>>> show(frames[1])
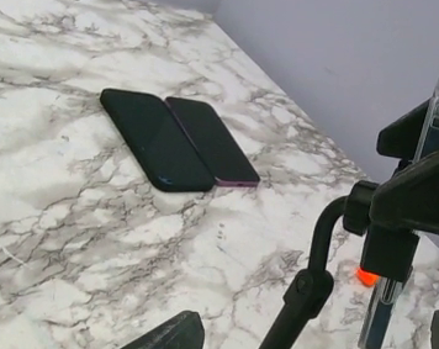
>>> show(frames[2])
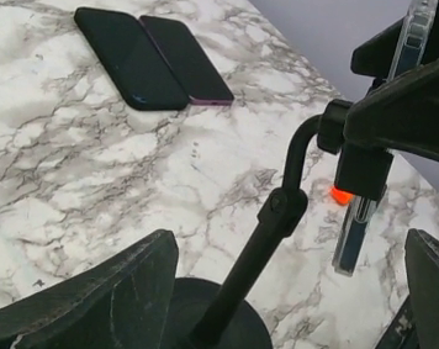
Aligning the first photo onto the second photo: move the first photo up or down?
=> up
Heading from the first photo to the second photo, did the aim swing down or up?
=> down
